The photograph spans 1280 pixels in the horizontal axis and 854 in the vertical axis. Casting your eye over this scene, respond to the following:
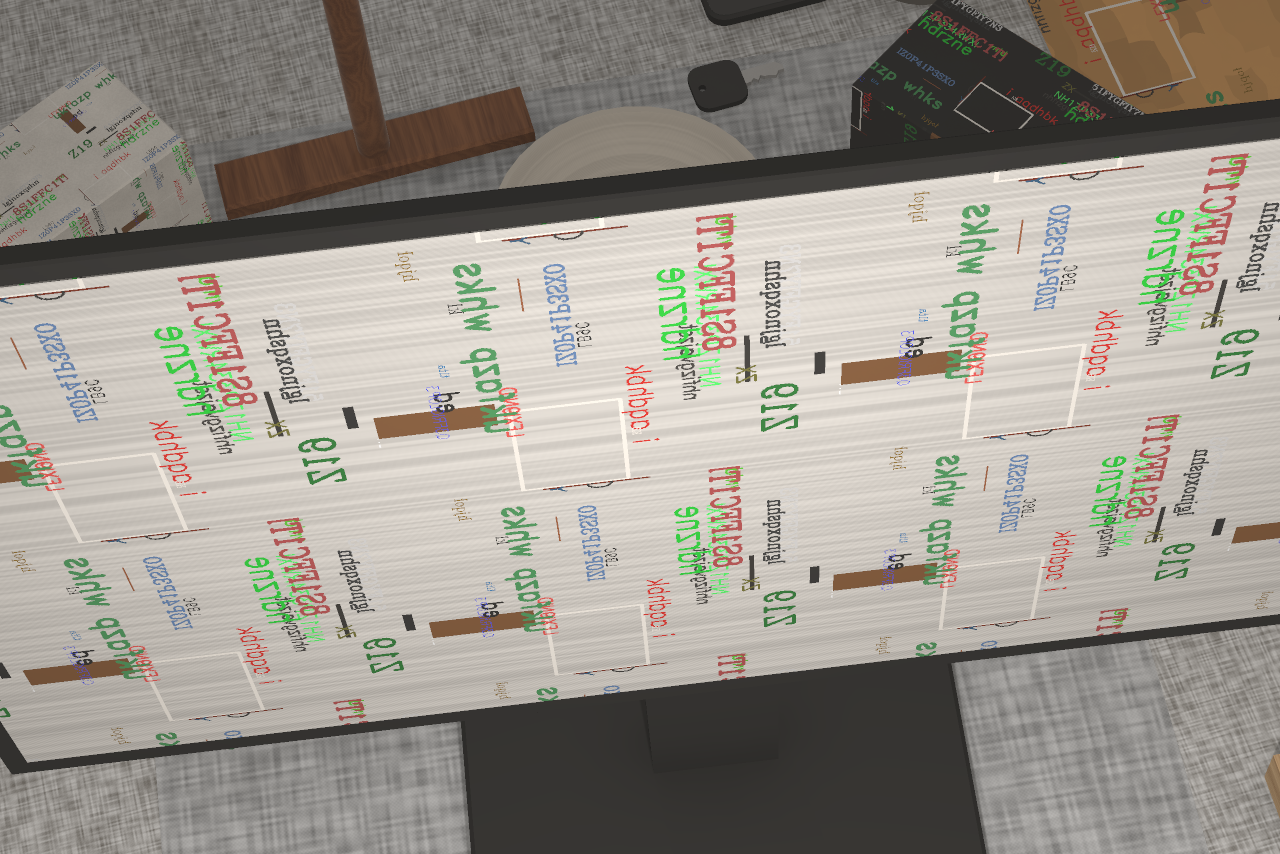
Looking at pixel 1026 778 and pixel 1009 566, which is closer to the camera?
pixel 1009 566

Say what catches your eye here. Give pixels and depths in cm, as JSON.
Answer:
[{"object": "key", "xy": [726, 83], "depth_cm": 132.9}]

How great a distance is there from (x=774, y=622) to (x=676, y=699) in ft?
0.304

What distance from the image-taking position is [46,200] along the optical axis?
3.683 feet

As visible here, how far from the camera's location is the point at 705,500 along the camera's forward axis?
90.2 centimetres

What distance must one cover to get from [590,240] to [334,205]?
1.871ft

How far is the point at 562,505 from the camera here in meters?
0.894

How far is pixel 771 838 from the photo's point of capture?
1118mm

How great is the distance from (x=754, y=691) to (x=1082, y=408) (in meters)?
0.250

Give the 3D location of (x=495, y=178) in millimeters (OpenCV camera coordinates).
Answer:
(-73, -125, 1311)

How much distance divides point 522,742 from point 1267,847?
32.6 cm

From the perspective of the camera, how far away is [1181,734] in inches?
45.05

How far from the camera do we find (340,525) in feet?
2.919

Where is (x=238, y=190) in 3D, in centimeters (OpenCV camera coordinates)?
(-20.1, -11.8, 130.0)

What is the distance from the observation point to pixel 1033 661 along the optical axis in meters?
1.165

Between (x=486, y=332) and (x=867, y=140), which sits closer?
(x=486, y=332)

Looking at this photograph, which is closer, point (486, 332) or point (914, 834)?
point (486, 332)

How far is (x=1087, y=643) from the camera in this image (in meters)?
1.043
